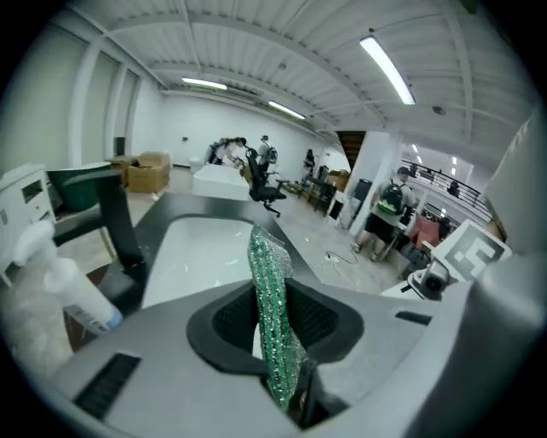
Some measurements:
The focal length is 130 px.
**What's the distance to point (174,259) from the camera position? Tell me briefly.**
Close to 0.9 ft.

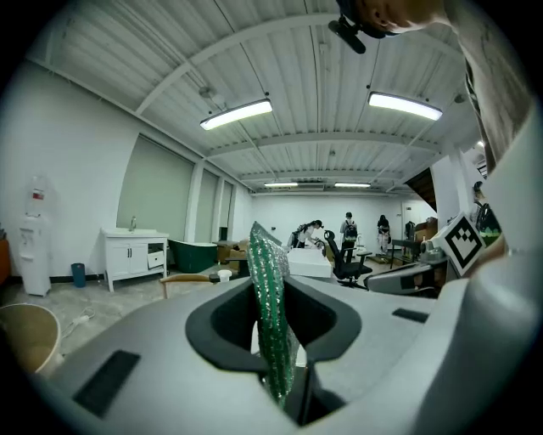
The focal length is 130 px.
**What's the distance to the sponge at (270,314) from the camera position? Tell me briefly.**
Close to 0.3 ft.

